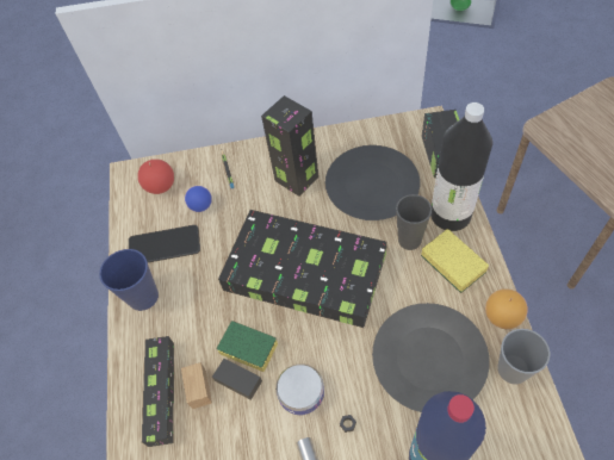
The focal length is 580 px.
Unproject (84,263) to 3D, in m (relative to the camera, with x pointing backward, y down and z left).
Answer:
(-2.205, 0.128, 0.827)

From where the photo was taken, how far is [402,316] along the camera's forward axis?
3.586ft

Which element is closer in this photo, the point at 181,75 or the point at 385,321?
the point at 385,321

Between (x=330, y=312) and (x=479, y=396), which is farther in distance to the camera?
(x=330, y=312)

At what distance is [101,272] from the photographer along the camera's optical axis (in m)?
1.087

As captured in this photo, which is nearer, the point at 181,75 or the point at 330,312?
the point at 330,312

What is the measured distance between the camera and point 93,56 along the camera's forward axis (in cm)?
134.1

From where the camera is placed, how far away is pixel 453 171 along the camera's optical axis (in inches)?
41.18

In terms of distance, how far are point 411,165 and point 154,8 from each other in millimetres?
646

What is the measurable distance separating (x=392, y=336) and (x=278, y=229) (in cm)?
31.4

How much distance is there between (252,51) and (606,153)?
1.099 meters

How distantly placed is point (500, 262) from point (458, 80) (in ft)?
5.320

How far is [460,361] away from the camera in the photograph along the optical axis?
1.045 m

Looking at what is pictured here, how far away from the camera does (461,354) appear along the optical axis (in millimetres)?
1052

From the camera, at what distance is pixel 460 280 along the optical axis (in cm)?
110.6

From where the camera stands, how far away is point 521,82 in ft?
8.314

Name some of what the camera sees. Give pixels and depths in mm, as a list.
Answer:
- box (304,267): 1125 mm
- plate (429,354): 1057 mm
- cup (522,355): 1030 mm

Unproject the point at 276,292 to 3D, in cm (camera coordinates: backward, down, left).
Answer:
(-110.0, 11.9, 5.7)
